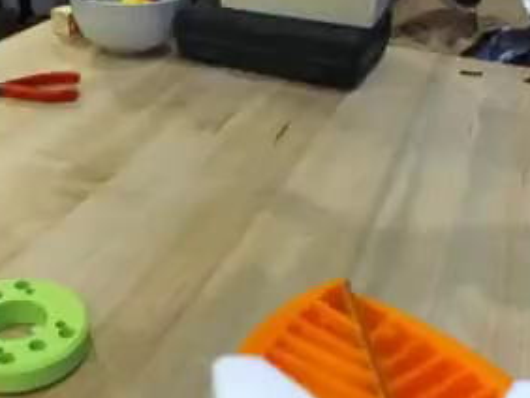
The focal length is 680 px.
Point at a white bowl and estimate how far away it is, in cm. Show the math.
Pixel: (130, 29)
Endpoints: (74, 13), (175, 13)
Size in pixels = 175 - 74 = 101 px
True size ≈ 12.4 cm
Distance = focal length · true size / size in pixels = 680 · 12.4 / 101 = 83.5 cm
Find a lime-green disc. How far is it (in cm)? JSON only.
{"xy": [0, 363], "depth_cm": 38.6}
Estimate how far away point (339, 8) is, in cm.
78.7
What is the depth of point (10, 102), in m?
0.736
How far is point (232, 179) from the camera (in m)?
0.607
